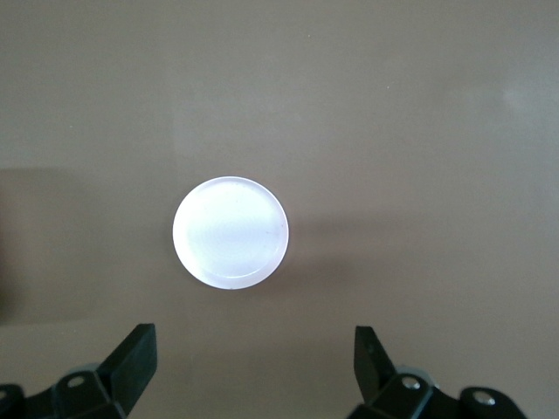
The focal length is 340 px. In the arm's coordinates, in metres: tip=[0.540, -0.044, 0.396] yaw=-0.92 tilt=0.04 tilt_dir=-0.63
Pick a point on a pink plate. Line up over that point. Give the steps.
Pink plate: pixel (230, 231)
Spot straight below the gripper: (263, 222)
Offset right in the image ~ -0.055 m
Offset up in the image ~ -0.014 m
Image right, in the arm's axes = (cos(yaw), sin(yaw)) = (cos(-0.92), sin(-0.92)) = (0.606, -0.796)
Image up, in the arm's axes = (-sin(yaw), cos(yaw)) = (0.796, 0.606)
Move = offset right * image right + offset up * image up = -0.055 * (0.606, -0.796) + (-0.014) * (0.796, 0.606) = (-0.044, 0.035) m
New position = tip + move = (0.540, -0.044) + (-0.044, 0.035) = (0.496, -0.009) m
Distance to move = sqrt((-0.044)**2 + 0.035**2) = 0.056 m
Lined up before moving (within 0.02 m)? 0.056 >= 0.02, so no
